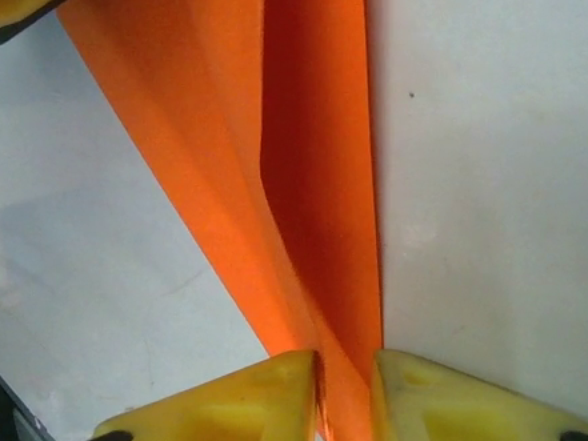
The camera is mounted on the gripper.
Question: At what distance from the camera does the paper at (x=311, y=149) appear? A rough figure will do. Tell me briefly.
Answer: Close to 3 inches.

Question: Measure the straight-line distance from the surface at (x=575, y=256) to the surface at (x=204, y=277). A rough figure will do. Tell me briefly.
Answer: About 3 inches.

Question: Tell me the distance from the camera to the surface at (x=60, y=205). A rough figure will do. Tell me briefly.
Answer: Looks like 7 inches.

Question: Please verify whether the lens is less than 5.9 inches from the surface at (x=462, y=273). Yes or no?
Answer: Yes

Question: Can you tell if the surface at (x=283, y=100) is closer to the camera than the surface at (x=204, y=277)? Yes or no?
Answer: Yes

